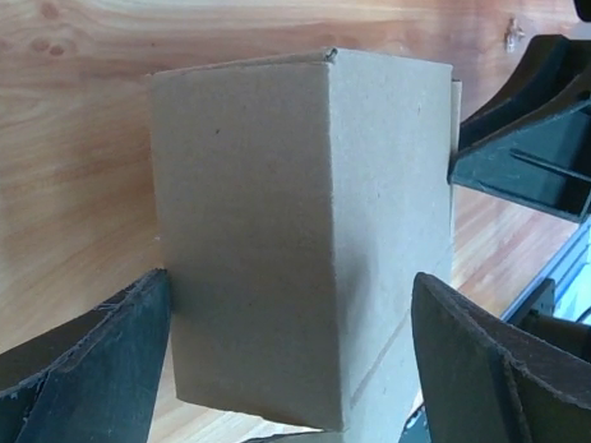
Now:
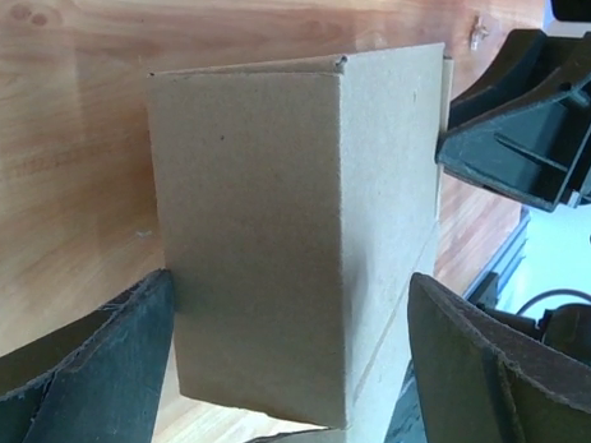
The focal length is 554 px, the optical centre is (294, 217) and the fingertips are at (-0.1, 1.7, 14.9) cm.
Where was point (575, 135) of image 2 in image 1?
out of view
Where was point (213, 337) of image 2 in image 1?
[209, 337]
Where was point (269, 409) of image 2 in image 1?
[265, 411]
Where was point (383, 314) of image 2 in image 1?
[388, 323]
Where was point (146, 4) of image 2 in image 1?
[155, 30]
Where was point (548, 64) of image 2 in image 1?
[571, 70]
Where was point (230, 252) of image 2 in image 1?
[225, 247]
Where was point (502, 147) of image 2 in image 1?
[519, 162]
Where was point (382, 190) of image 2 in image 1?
[382, 194]
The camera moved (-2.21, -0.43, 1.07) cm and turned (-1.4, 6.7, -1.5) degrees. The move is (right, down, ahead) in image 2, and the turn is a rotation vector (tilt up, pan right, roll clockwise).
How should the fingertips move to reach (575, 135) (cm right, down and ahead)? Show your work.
Match in image 1: out of view, so can't triangulate
Depth ≈ 29.8 cm
Right of the camera = (x - centre x) · depth / focal length = (575 - 294) · 29.8 / 554 = 15.1 cm
Down from the camera = (y - centre y) · depth / focal length = (135 - 217) · 29.8 / 554 = -4.4 cm
Offset = (right, down, depth) - fingertips = (15.1, -4.4, 29.8) - (-0.1, 1.7, 14.9) = (15.2, -6.1, 14.9) cm
Between the fingers? no
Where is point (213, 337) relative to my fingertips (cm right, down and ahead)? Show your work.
Match in image 1: (209, 337)
Lens distortion: small
Without the rotation = (209, 337) rotated by (1.4, -6.7, 1.5) degrees = (139, 323)
Disparity in x = 139 - 213 = -74 px
Pixels from centre = 139 - 294 = -155 px
Depth = (focal length · move right - pixels from centre · move ahead) / disparity = (554 · (-2.21) - (-155) · 1.07) / (-74) = (-1224.34 - (-165.85)) / (-74) = -1058.49 / (-74) = 14.3 cm
Right of the camera = (x - centre x) · depth / focal length = (213 - 294) · 14.3 / 554 = -2.1 cm
Down from the camera = (y - centre y) · depth / focal length = (337 - 217) · 14.3 / 554 = 3.1 cm
Offset = (right, down, depth) - fingertips = (-2.1, 3.1, 14.3) - (-0.1, 1.7, 14.9) = (-2.0, 1.4, -0.6) cm
Between the fingers? yes
